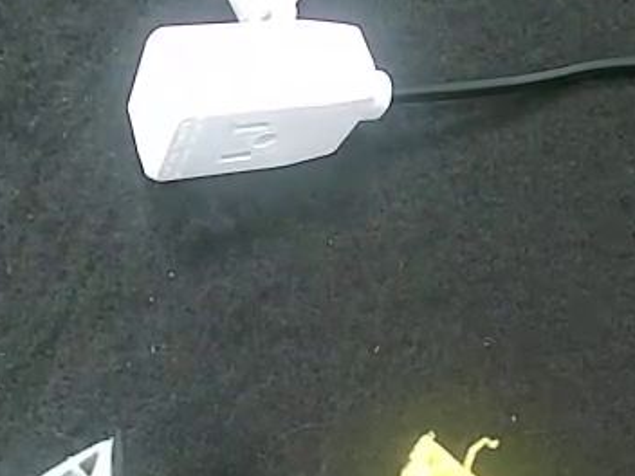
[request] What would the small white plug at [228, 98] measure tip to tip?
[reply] 0.058 m.
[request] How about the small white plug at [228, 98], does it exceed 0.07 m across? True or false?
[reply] False.
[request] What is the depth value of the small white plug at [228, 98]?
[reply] 0.170 m.
